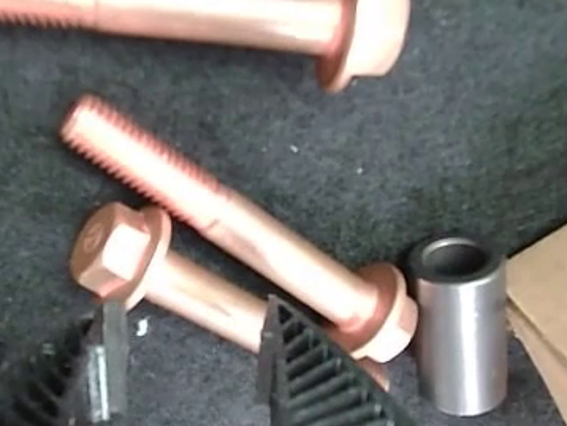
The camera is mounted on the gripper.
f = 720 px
Q: From where this photo was taken, how far away is the surface at (3, 276)? Use a full sentence.
A: The camera is separated from the surface at (3, 276) by 14.2cm.
Q: Please tell me whether the surface at (447, 263) or the surface at (181, 5) is farther from the camera. Use a full sentence.
A: Of the surface at (447, 263) and the surface at (181, 5), the camera is farther from the surface at (447, 263).
Q: how far is the surface at (303, 217) from the surface at (181, 5) in real life
Use a full sentence.
A: The Euclidean distance from the surface at (181, 5) to the surface at (303, 217) measures 5.2cm.
